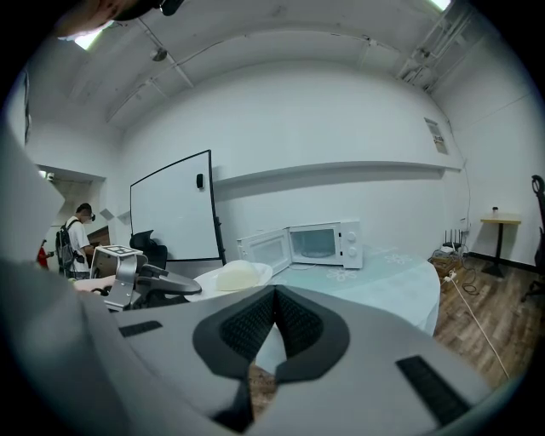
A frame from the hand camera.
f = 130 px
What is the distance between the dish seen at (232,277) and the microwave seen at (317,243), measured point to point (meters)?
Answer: 0.769 m
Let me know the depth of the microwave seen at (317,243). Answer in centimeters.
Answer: 88.3 cm
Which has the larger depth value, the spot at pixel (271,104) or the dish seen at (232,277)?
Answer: the spot at pixel (271,104)
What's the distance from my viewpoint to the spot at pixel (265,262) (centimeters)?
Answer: 67.2 cm
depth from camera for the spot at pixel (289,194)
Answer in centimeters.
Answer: 118.1 cm
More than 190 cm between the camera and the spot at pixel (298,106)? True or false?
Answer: false
